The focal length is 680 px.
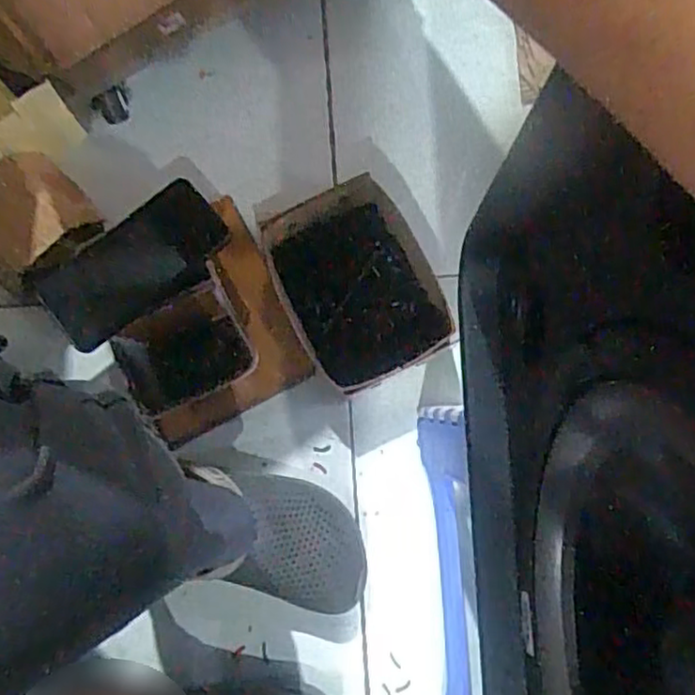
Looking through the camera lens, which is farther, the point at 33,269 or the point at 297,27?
the point at 297,27

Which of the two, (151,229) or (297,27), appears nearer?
(151,229)

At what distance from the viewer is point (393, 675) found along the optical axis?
621 mm

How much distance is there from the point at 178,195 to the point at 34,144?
0.166 metres

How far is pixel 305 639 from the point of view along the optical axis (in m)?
0.626

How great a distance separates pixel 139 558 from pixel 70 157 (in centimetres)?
39.5

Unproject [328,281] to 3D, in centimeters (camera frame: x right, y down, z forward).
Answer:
(-1.9, -6.5, 67.1)

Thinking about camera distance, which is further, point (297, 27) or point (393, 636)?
point (297, 27)

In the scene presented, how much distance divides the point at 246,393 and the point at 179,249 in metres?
0.155

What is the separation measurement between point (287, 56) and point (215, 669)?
23.98 inches

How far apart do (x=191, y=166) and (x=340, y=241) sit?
0.637 ft

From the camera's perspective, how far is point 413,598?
2.097ft

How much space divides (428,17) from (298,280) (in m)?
0.346

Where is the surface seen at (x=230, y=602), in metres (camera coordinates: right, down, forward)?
(-0.108, 0.235, 0.628)

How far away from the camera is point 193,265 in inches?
24.38

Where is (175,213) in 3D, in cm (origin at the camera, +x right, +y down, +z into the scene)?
(-15.5, -12.0, 61.2)

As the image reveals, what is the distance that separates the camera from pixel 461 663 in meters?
0.623

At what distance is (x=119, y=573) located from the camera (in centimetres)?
63.0

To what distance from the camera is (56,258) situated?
2.066ft

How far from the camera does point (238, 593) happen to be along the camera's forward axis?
2.047 ft

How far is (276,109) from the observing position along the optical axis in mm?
730
